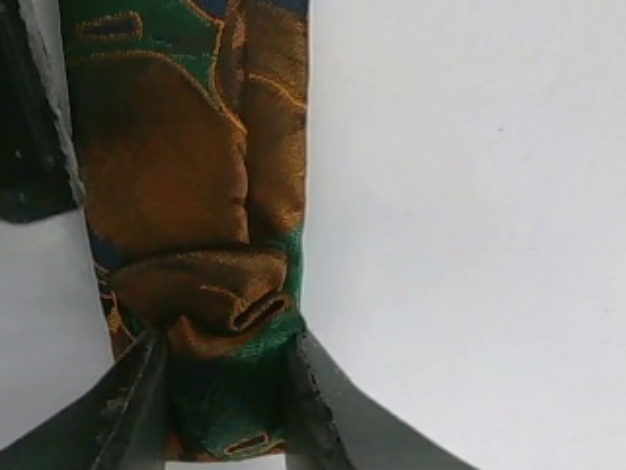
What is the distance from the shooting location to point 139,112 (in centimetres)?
13.1

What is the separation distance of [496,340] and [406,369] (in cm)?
2.0

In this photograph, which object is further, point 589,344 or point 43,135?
point 589,344

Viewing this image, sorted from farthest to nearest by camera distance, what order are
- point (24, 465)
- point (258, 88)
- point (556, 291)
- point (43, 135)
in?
1. point (556, 291)
2. point (258, 88)
3. point (43, 135)
4. point (24, 465)

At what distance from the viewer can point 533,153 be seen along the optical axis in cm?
15.0

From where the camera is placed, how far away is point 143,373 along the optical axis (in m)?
0.115

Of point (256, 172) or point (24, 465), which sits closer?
point (24, 465)

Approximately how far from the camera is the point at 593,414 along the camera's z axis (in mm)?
174

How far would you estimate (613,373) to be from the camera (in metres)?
0.171

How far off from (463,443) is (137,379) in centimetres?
9.0

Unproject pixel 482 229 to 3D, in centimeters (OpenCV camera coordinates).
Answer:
(3.3, -0.1, 15.5)

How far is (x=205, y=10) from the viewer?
0.410 feet

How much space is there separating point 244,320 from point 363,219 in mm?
31

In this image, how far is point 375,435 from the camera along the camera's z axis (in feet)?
0.304

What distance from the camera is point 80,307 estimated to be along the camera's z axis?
0.152 metres

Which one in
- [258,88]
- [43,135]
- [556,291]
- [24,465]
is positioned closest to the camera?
[24,465]

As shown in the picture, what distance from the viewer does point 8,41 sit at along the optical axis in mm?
97

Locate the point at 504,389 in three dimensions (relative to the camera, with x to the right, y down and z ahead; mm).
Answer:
(41, 34, 169)

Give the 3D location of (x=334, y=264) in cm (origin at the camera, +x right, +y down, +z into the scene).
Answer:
(0.4, 0.6, 15.4)

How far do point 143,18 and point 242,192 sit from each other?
1.37 inches

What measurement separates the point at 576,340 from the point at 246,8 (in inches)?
3.85

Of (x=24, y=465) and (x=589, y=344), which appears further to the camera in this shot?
(x=589, y=344)

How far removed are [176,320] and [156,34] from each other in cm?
5.3
